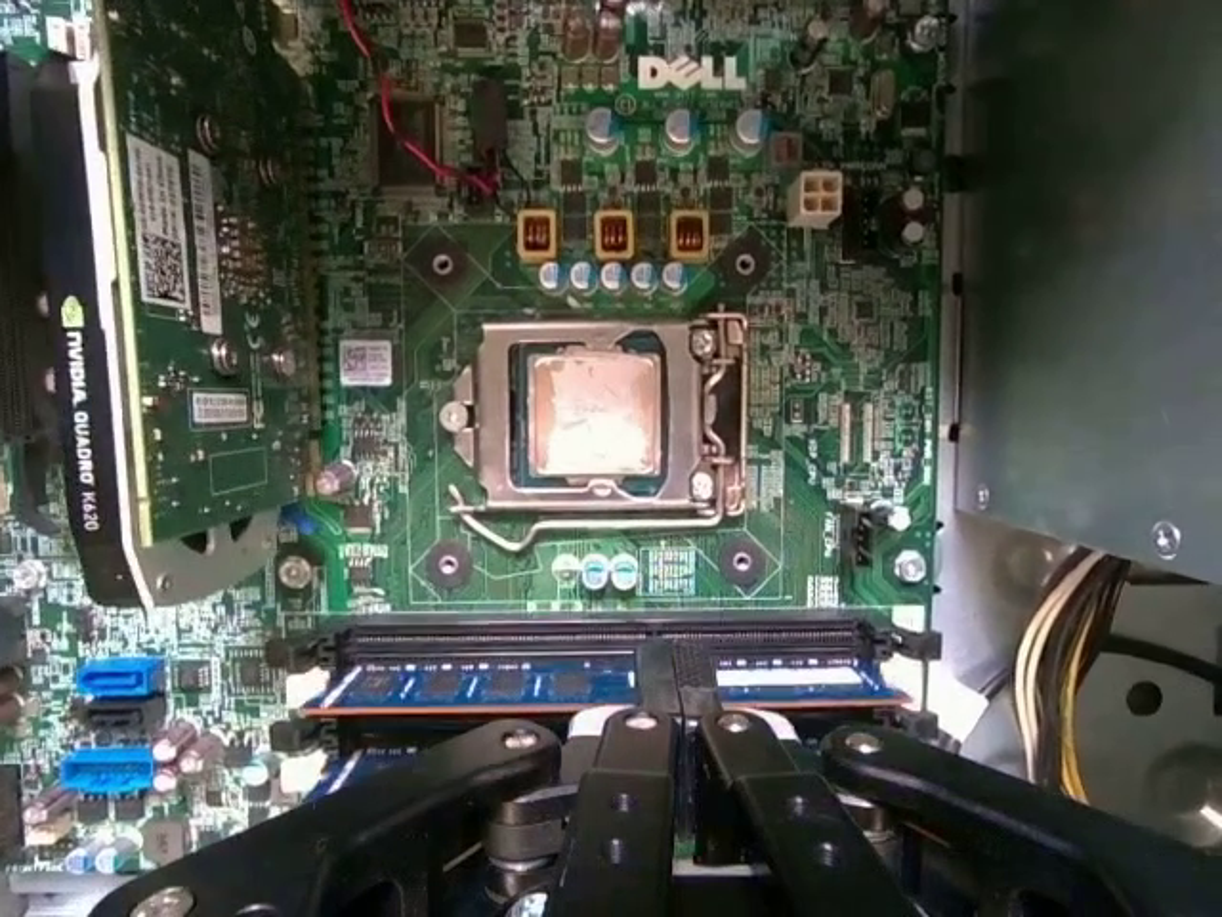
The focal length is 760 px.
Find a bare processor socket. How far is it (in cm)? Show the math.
Location: (583, 409)
Edge pixels: (454, 439), (745, 426)
Size in the image = √((745 − 454)² + (439 − 426)²) = 291 px
Physical size ≈ 7.3 cm
Depth = focal length × physical size / size in the image = 760 × 7.3 / 291 = 19.1 cm
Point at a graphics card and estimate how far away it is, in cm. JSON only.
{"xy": [174, 287], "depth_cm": 12.6}
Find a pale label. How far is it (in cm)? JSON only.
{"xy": [795, 677], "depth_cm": 18.7}
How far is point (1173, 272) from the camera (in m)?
0.124
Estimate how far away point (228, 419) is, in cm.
14.2
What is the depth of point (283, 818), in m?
0.091
